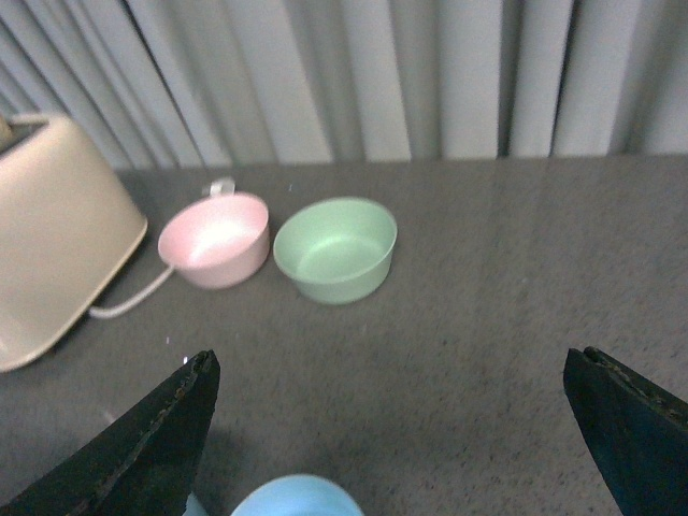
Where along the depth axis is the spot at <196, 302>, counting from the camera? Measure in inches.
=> roughly 17.2 inches
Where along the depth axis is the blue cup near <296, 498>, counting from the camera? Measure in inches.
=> roughly 8.7 inches
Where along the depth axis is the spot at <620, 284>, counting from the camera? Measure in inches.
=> roughly 14.6 inches
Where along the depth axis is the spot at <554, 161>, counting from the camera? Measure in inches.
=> roughly 20.2 inches
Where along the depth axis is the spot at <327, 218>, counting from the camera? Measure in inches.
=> roughly 18.1 inches
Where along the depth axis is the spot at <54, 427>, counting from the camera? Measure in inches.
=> roughly 14.2 inches
